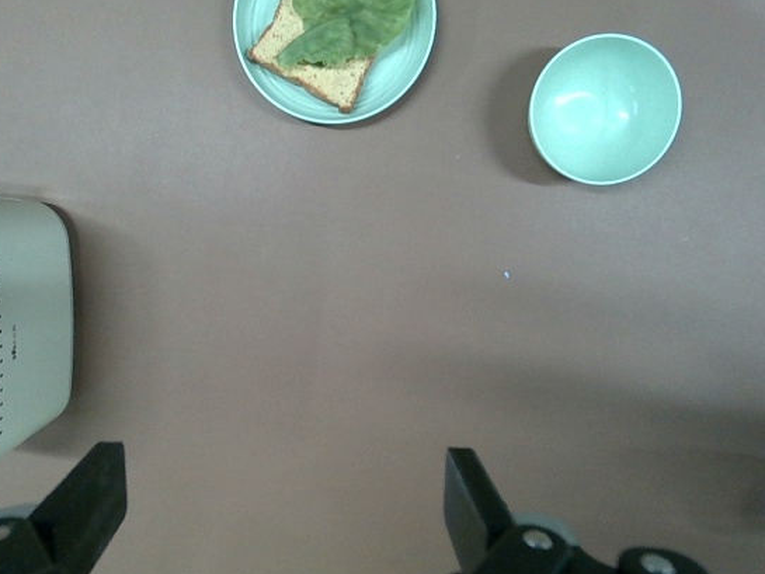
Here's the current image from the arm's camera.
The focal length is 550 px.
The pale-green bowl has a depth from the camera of 530 mm.
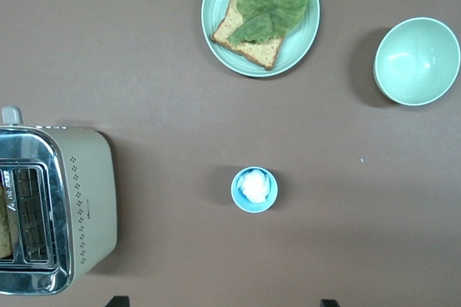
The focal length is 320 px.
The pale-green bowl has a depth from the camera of 549 mm.
